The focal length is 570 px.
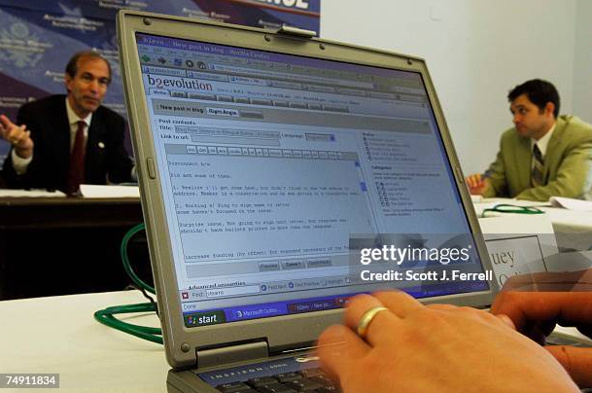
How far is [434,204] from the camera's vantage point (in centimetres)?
59

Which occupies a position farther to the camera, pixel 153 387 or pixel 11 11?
pixel 11 11

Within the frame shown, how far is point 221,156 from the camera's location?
48cm

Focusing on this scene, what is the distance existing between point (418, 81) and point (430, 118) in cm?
5

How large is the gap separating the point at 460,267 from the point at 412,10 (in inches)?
140

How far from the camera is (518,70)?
4298 mm

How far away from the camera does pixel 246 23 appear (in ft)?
10.8

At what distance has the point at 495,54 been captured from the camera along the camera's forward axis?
4.20 meters

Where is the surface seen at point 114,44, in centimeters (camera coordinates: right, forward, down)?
(-98, 310, -82)

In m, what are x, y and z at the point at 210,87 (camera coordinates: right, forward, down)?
(-0.07, 0.50, -0.10)

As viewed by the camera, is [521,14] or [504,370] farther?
[521,14]

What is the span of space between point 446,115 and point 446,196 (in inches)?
139

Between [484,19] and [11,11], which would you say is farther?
[484,19]

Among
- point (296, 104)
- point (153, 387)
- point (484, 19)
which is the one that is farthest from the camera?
point (484, 19)

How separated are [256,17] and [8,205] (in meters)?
2.11

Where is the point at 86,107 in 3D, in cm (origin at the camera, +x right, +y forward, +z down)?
(-108, 293, -46)

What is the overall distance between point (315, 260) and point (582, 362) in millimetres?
217

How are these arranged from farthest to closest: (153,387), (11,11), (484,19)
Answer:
(484,19) > (11,11) > (153,387)

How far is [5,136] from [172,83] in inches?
103

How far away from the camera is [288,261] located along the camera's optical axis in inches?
19.2

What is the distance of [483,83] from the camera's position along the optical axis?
13.6ft

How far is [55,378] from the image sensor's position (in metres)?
0.46

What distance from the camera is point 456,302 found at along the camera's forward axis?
22.5 inches
